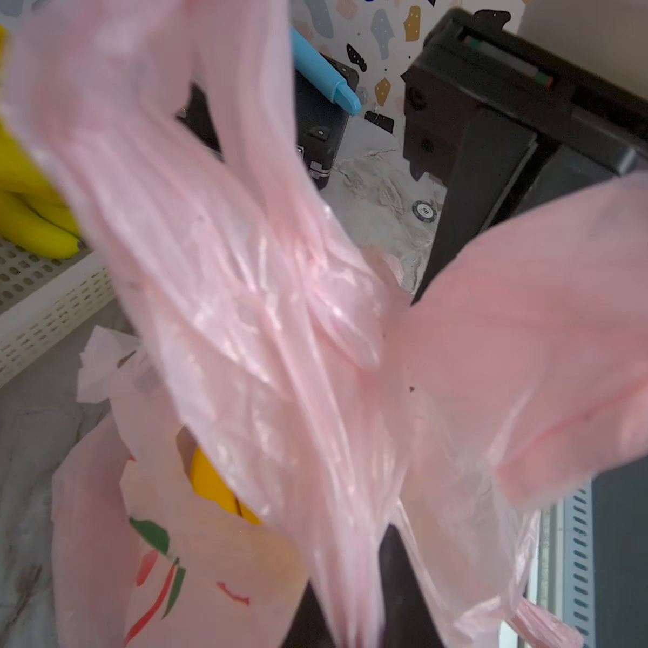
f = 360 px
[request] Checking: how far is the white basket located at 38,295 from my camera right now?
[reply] roughly 237 mm
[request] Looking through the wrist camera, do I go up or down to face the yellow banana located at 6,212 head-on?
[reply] up
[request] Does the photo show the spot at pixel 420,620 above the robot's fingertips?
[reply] no
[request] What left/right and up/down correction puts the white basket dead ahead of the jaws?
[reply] left 213 mm; up 4 mm
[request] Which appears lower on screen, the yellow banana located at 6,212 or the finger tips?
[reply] the finger tips
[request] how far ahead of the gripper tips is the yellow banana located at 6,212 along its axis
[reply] roughly 267 mm
